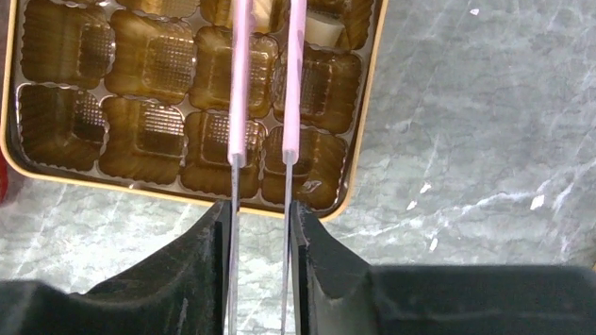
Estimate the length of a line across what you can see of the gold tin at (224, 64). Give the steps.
Physical size ≈ 18.1 cm
Endpoints: (7, 45), (371, 78)
Apparent size = √((371 − 7)² + (78 − 45)²) = 365 px
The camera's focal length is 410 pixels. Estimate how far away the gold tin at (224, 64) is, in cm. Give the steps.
Depth = focal length × physical size / apparent size = 410 × 18.1 / 365 = 20.3 cm
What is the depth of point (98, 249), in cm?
27.1
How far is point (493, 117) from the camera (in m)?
0.27
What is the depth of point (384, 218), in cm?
27.4
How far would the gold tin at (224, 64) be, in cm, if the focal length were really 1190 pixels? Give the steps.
Depth = focal length × physical size / apparent size = 1190 × 18.1 / 365 = 59.0 cm
